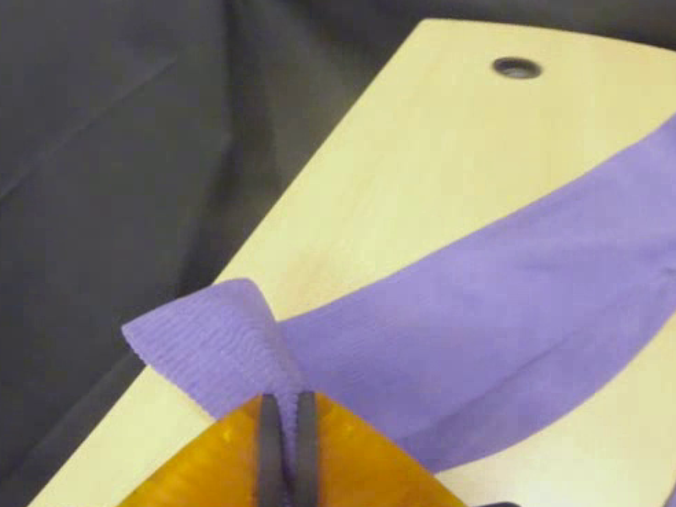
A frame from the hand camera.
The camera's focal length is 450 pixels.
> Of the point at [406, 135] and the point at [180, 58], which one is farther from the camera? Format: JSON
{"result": "point at [180, 58]"}
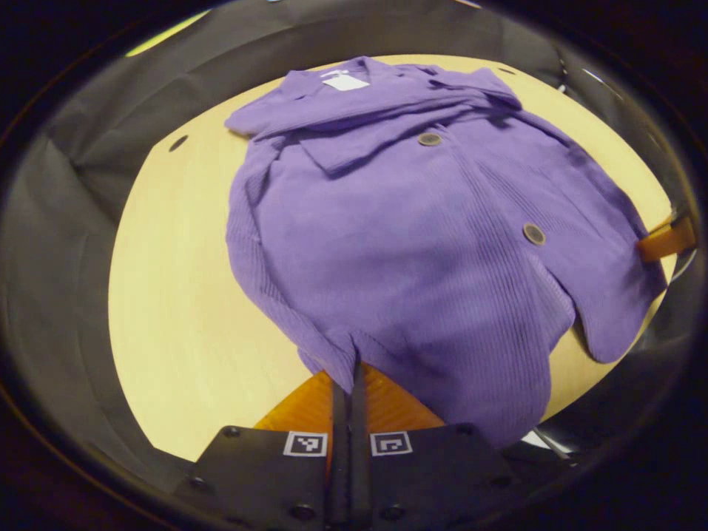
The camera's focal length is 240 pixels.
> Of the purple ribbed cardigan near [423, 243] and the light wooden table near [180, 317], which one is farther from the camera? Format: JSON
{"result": "light wooden table"}
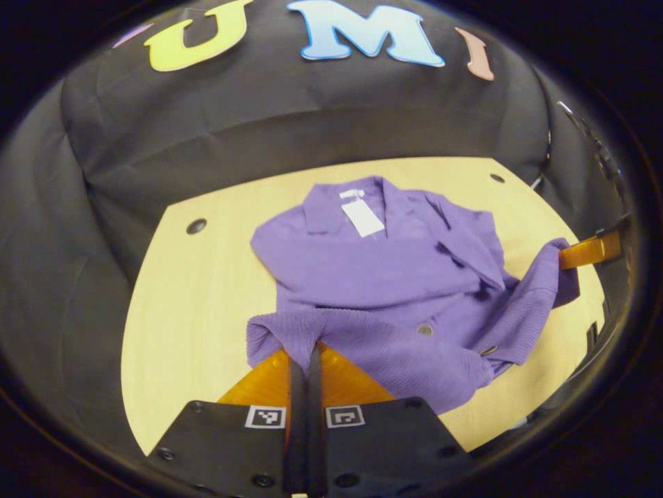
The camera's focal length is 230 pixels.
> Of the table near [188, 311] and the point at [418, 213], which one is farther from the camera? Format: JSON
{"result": "point at [418, 213]"}
